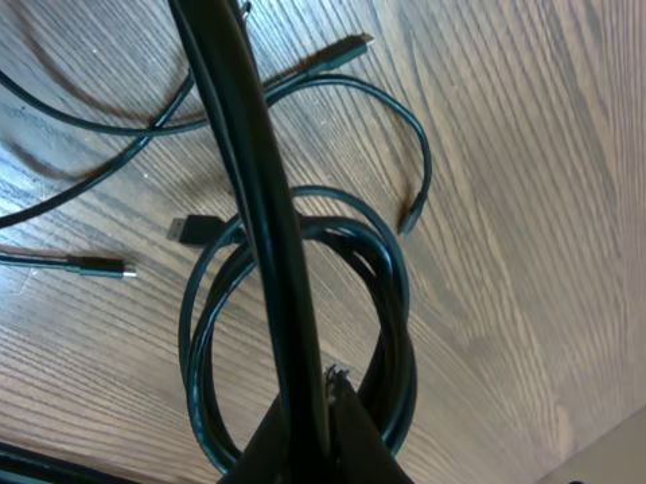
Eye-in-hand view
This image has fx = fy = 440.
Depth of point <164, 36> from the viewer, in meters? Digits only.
0.201
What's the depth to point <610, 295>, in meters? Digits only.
0.497
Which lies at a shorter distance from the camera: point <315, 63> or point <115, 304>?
point <315, 63>
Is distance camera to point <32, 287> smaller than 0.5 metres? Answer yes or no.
Yes
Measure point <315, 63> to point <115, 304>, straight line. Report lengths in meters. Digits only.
0.186
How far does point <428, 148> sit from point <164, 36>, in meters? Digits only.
0.170
